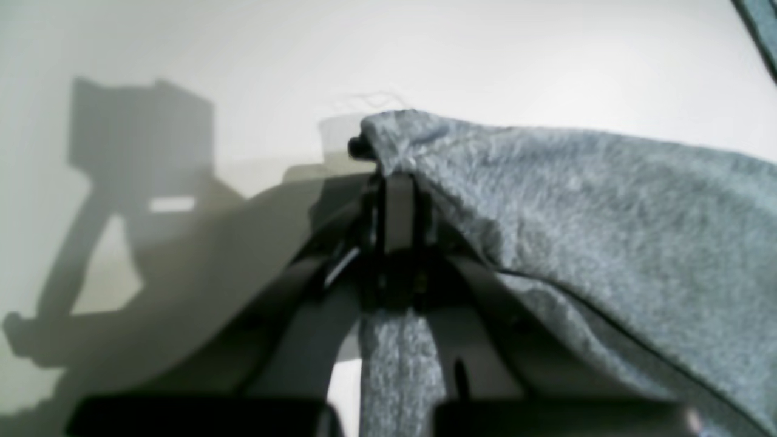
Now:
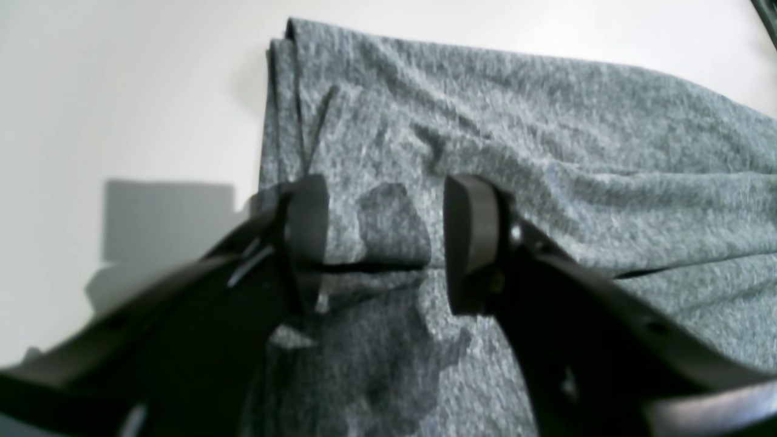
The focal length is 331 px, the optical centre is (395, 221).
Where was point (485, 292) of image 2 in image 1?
on the gripper
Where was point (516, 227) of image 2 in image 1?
on the gripper
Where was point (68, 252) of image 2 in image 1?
out of view
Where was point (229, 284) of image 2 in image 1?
on the gripper
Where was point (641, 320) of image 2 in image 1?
on the gripper
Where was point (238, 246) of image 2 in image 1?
on the gripper
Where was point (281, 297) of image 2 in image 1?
on the gripper
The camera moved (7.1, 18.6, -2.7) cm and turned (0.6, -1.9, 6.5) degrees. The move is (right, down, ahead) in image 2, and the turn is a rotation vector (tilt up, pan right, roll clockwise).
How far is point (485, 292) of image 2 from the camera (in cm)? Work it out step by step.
Same point in image 1: it moves with the camera, so can't triangulate
Depth ~ 9.0 cm
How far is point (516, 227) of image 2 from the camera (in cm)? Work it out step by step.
Same point in image 1: it moves with the camera, so can't triangulate
Depth ~ 8.4 cm
